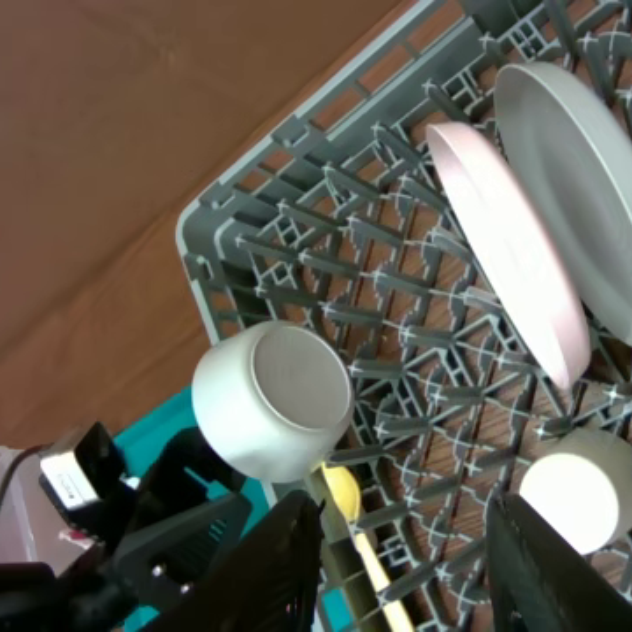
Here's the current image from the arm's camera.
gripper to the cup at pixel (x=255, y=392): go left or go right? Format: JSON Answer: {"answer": "left"}
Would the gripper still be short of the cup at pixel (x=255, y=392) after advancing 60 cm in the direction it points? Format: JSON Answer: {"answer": false}
